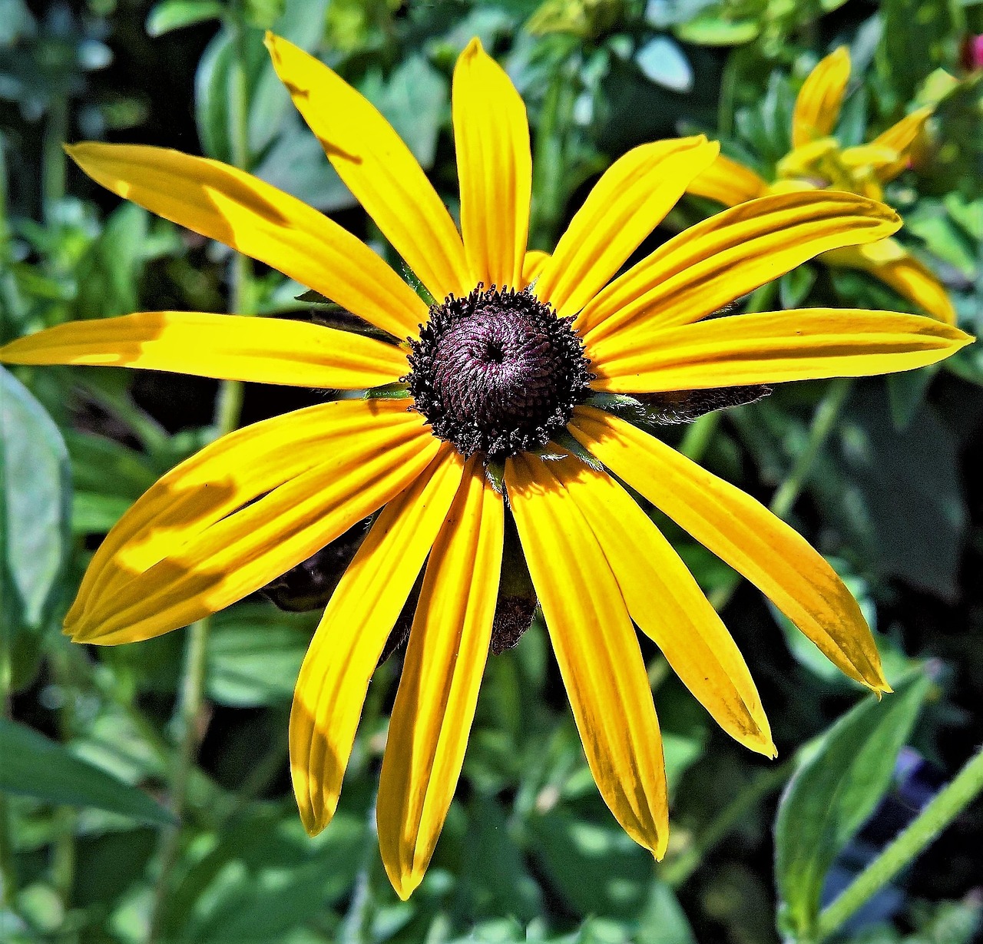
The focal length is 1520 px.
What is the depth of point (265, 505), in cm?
14.4
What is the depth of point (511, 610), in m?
0.149
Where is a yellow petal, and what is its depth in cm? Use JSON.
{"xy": [438, 683], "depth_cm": 14.2}
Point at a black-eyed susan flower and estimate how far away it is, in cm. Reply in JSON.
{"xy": [841, 174], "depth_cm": 16.4}
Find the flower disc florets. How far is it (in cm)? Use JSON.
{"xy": [498, 372], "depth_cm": 15.1}
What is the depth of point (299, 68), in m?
0.152
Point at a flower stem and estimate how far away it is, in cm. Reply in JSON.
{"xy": [223, 425], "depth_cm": 19.2}
